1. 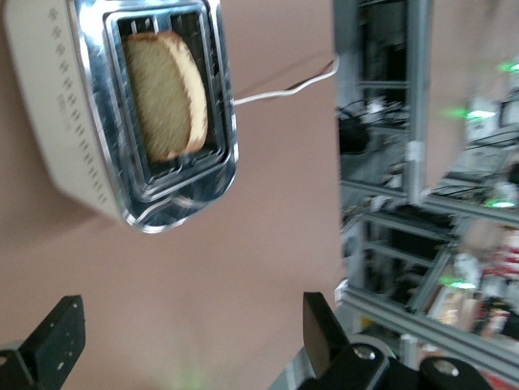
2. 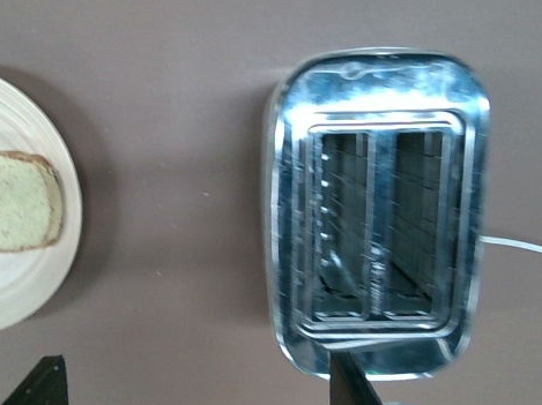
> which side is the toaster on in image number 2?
right
